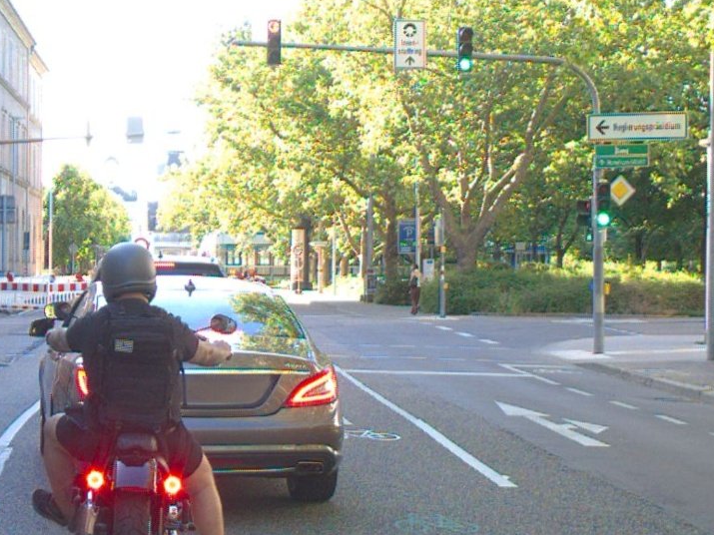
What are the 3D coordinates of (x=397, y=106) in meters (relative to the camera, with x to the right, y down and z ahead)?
(1.38, -5.27, 55.61)

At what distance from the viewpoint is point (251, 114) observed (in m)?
76.3

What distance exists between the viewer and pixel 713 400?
2135cm

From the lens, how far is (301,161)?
73119 millimetres

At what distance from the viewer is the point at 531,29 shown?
51662 millimetres

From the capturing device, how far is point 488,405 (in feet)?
61.5

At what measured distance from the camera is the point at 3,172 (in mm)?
76326

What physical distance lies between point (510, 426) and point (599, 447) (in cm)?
175

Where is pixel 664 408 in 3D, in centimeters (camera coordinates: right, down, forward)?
(356, 157, 1919)

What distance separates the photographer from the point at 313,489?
1046 centimetres

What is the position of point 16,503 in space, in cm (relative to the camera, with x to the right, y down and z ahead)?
(-224, 148, 1048)

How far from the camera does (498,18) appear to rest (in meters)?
49.8

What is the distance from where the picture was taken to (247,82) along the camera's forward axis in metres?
75.7

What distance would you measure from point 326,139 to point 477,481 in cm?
5854
